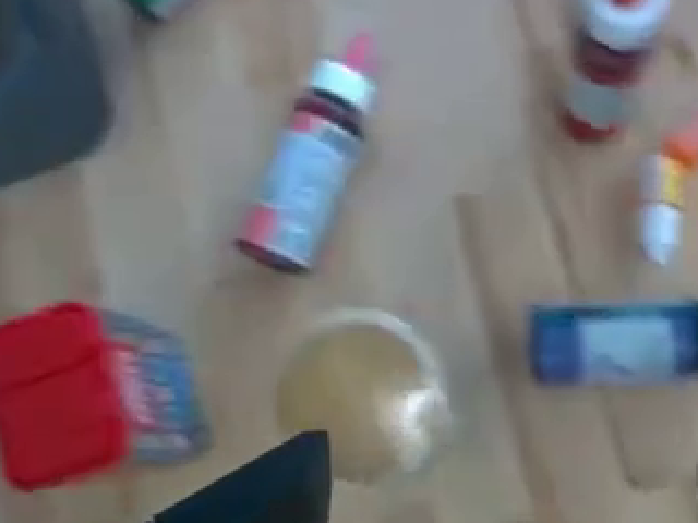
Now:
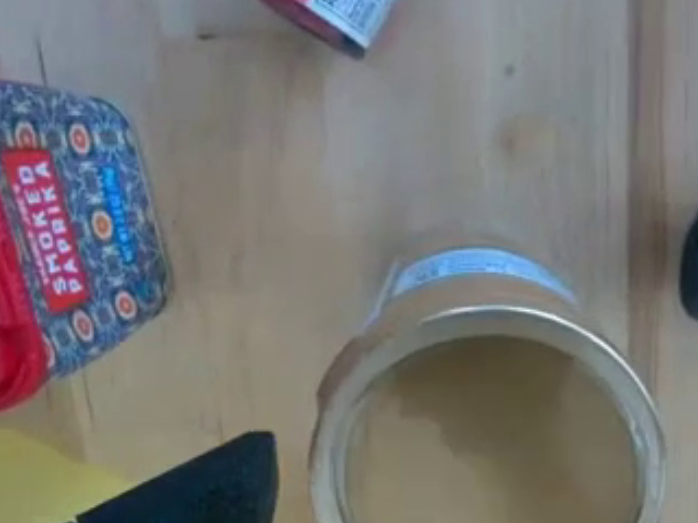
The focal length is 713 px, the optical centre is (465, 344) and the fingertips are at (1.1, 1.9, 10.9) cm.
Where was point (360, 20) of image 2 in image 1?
[301, 252]
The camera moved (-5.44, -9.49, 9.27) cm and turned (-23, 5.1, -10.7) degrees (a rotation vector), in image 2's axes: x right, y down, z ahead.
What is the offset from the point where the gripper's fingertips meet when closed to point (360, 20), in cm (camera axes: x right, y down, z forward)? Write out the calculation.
In image 1: (301, 252)
Lens distortion: small
With the camera's turn undone = (301, 252) rotated by (23, -5.1, 10.7) degrees = (254, -123)
Shift in y = -123 - 20 = -143 px
Pixels from centre = -123 - 344 = -467 px
Depth = (focal length * move down - pixels from centre * move ahead) / shift = (713 * (-9.49) - (-467) * 9.27) / (-143) = (-6766.37 - (-4329.09)) / (-143) = -2437.28 / (-143) = 17.0 cm
Right of the camera = (x - centre x) * depth / focal length = (360 - 465) * 17.0 / 713 = -2.5 cm
Down from the camera = (y - centre y) * depth / focal length = (20 - 344) * 17.0 / 713 = -7.7 cm
Offset = (right, down, depth) - fingertips = (-2.5, -7.7, 17.0) - (1.1, 1.9, 10.9) = (-3.6, -9.6, 6.1) cm
Between the fingers? no
